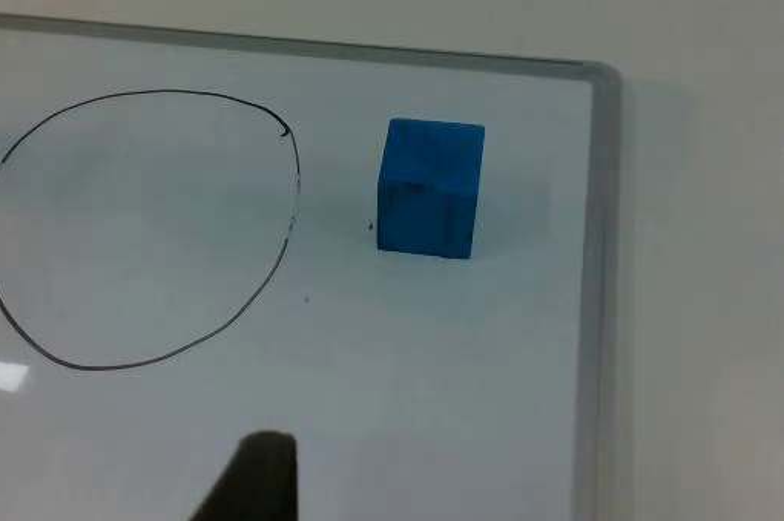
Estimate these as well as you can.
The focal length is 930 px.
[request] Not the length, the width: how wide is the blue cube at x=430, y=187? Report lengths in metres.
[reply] 0.048
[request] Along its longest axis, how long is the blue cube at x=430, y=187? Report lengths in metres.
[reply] 0.068
